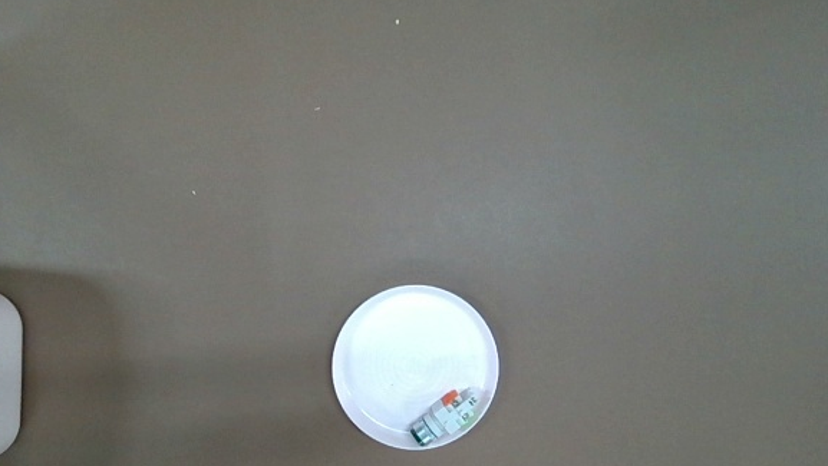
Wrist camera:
need width of the plate
Use inches. Number only.
Answer:
7.3
